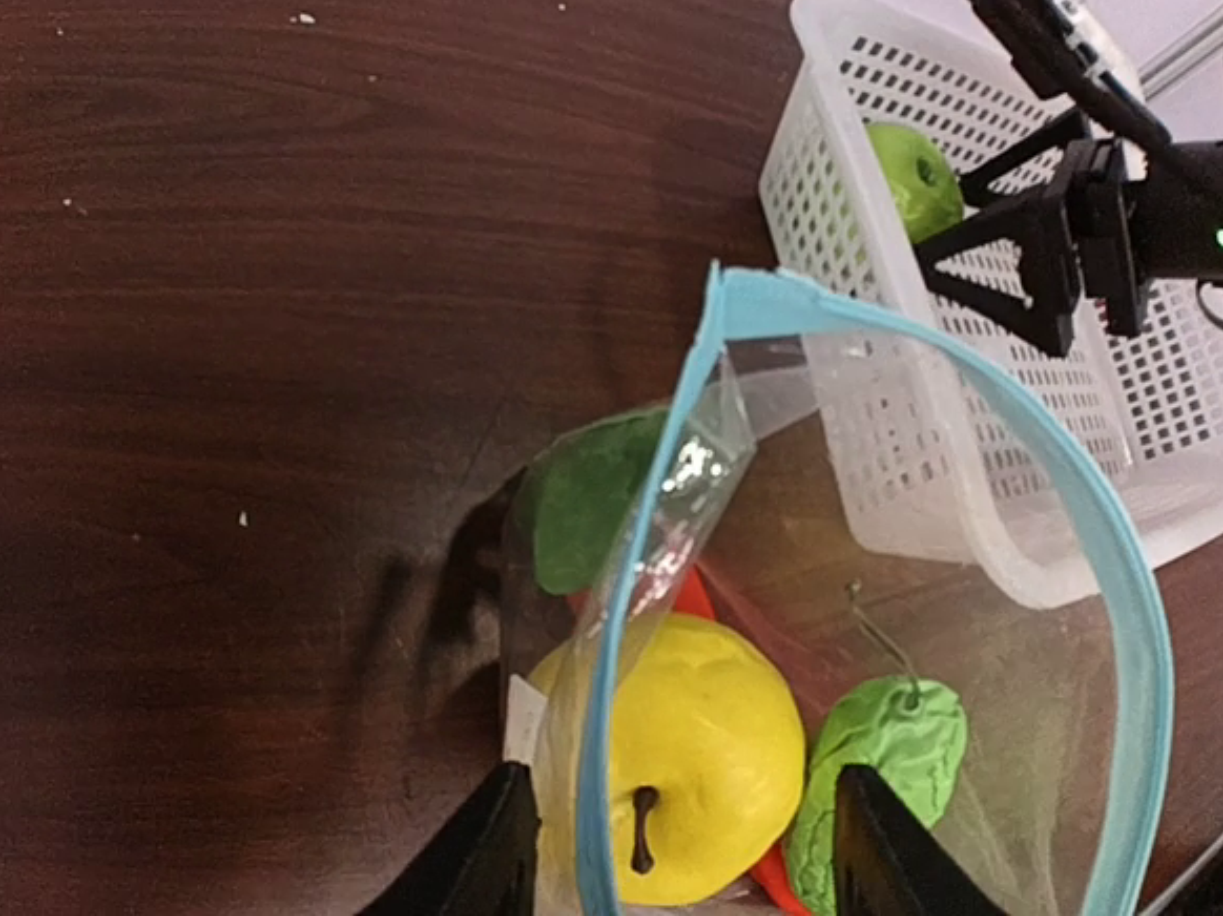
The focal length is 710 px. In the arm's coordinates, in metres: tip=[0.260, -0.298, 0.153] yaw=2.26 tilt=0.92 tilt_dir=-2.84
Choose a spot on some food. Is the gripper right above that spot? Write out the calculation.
Food: pixel (709, 736)
Spot straight below the gripper: (491, 748)
Offset right in the picture ~ 0.028 m
Offset up in the picture ~ 0.008 m
Picture right, in the arm's axes = (cos(yaw), sin(yaw)) = (cos(2.26), sin(2.26)) = (-0.636, 0.772)
Picture up, in the arm's axes = (-sin(yaw), cos(yaw)) = (-0.772, -0.636)
Move = offset right * picture right + offset up * picture up = 0.028 * (-0.636, 0.772) + 0.008 * (-0.772, -0.636) = (-0.024, 0.017) m
New position = tip + move = (0.260, -0.298) + (-0.024, 0.017) = (0.236, -0.281) m
Distance to move = sqrt((-0.024)**2 + 0.017**2) = 0.029 m
Lined up (within 0.02 m)? 0.029 >= 0.02, so no
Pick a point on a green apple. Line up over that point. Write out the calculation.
Green apple: pixel (923, 185)
Spot straight below the gripper: (491, 748)
Offset right in the picture ~ 0.146 m
Offset up in the picture ~ 0.227 m
Picture right, in the arm's axes = (cos(yaw), sin(yaw)) = (cos(2.26), sin(2.26)) = (-0.636, 0.772)
Picture up, in the arm's axes = (-sin(yaw), cos(yaw)) = (-0.772, -0.636)
Move = offset right * picture right + offset up * picture up = 0.146 * (-0.636, 0.772) + 0.227 * (-0.772, -0.636) = (-0.268, -0.032) m
New position = tip + move = (0.260, -0.298) + (-0.268, -0.032) = (-0.008, -0.330) m
Distance to move = sqrt((-0.268)**2 + (-0.032)**2) = 0.270 m
Lined up to begin with (within 0.02 m)? 0.270 >= 0.02, so no
